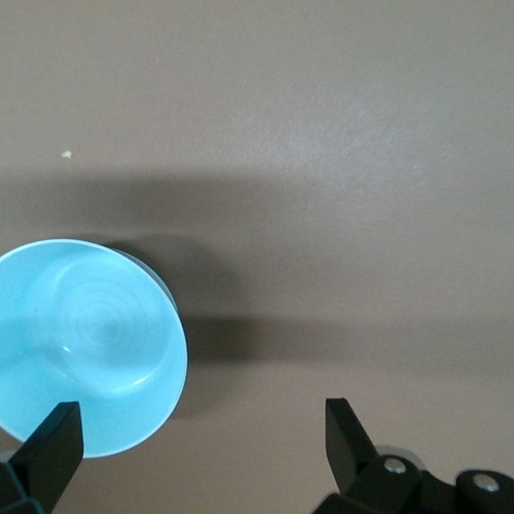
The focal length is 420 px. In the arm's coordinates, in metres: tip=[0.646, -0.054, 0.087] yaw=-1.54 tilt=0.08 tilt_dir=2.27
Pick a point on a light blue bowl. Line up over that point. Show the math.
Light blue bowl: pixel (69, 320)
Where the gripper would land: (222, 329)
Gap right in the picture ≈ -0.097 m
Gap up in the picture ≈ 0.006 m
Picture right, in the arm's axes = (cos(yaw), sin(yaw)) = (cos(-1.54), sin(-1.54)) = (0.031, -1.000)
Picture up, in the arm's axes = (-sin(yaw), cos(yaw)) = (1.000, 0.031)
Move = gap right * picture right + gap up * picture up = -0.097 * (0.031, -1.000) + 0.006 * (1.000, 0.031) = (0.003, 0.097) m
Goal = tip + move = (0.646, -0.054) + (0.003, 0.097) = (0.649, 0.043) m
Length of the move = sqrt(0.003^2 + 0.097^2) = 0.097 m
Lined up before the move (within 0.02 m)? 0.097 >= 0.02, so no
